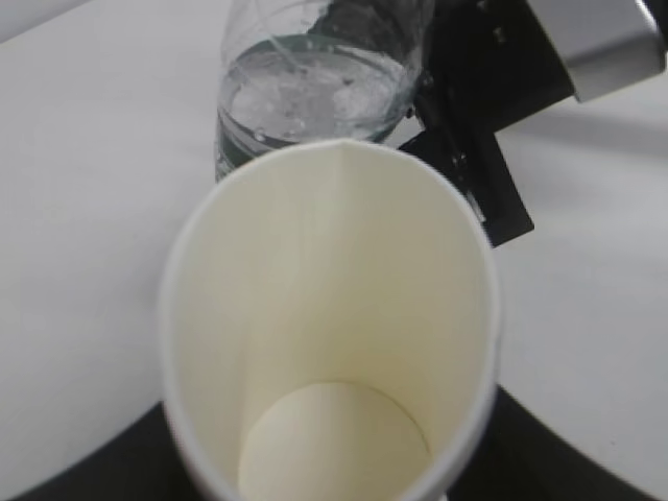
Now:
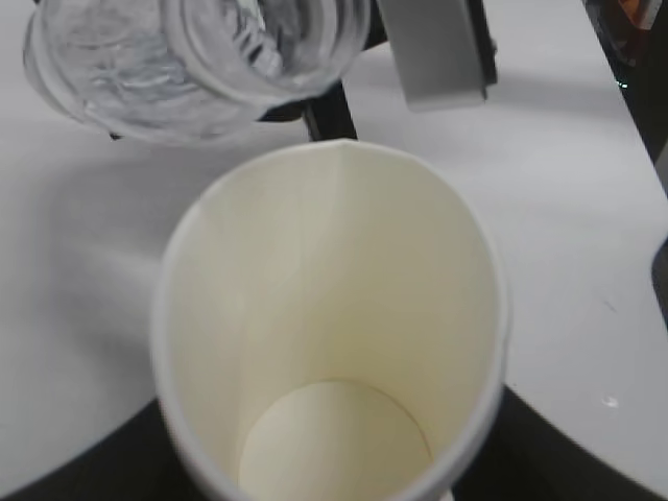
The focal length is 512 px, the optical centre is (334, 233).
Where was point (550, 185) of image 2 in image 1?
[647, 233]
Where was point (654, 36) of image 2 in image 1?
out of view
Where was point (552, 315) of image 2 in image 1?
[651, 371]
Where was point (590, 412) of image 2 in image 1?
out of view
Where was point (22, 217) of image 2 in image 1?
[134, 234]
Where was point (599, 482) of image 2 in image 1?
on the gripper
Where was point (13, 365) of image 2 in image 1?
[125, 373]
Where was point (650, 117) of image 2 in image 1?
out of view
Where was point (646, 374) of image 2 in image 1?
out of view
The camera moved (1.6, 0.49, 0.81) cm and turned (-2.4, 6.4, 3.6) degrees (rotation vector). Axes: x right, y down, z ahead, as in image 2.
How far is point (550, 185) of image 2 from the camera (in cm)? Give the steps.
In image 1: (647, 233)
Lens distortion: small
With the camera's turn undone = (647, 233) rotated by (2.4, -6.4, -3.6) degrees = (572, 195)
Parallax in x = 572 - 550 = 22 px
Pixels from centre = 572 - 334 = 238 px
Depth = (focal length * move right - pixels from centre * move ahead) / parallax = (512 * 1.6 - 238 * 0.81) / 22 = (819.2 - 192.78) / 22 = 626.42 / 22 = 28.5 cm
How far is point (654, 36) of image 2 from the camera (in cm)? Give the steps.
In image 1: out of view, so can't triangulate
Depth by eye ≈ 133.3 cm
